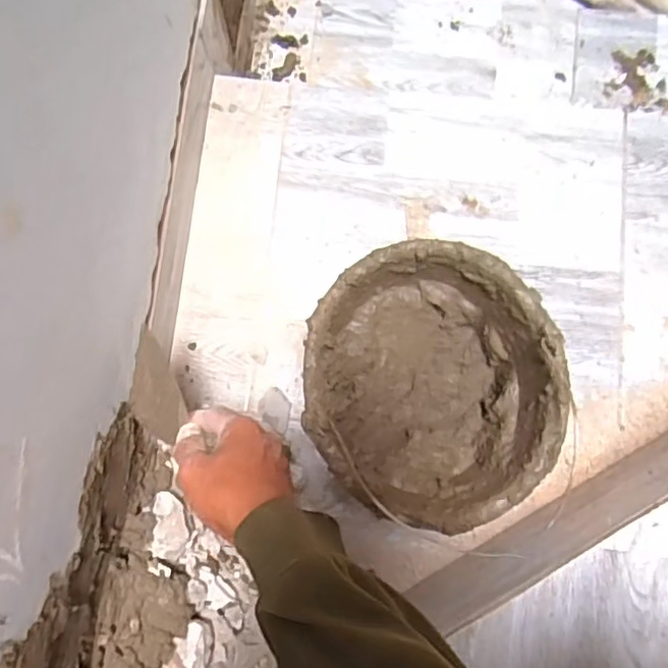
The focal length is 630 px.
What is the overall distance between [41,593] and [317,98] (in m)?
0.589

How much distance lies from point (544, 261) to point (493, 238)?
6.4cm

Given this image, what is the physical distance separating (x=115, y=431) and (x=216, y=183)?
1.058 ft

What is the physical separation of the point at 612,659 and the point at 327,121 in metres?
0.609

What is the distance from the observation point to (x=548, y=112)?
0.763m

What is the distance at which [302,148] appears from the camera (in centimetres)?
74.6

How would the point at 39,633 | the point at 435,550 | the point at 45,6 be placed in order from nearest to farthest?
the point at 45,6 → the point at 39,633 → the point at 435,550

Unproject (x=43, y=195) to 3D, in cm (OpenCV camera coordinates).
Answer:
(-18.1, -8.7, 39.2)

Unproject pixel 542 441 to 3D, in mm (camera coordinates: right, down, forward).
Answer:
(176, 91, 532)

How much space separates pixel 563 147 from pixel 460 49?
1.057ft

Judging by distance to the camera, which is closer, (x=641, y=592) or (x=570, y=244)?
(x=641, y=592)

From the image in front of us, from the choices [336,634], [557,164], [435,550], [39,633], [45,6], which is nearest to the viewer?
[336,634]

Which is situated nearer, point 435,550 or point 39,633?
point 39,633

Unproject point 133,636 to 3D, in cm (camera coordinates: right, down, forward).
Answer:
(-18.9, 28.7, 59.6)

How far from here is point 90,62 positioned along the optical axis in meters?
0.450

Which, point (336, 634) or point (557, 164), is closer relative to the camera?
point (336, 634)

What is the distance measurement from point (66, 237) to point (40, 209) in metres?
0.041

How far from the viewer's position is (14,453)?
1.284 ft

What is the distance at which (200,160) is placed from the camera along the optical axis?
735mm

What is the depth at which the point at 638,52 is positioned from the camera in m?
0.944

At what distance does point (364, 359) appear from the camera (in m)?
0.593

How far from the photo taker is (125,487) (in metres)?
0.602

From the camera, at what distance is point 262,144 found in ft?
2.452
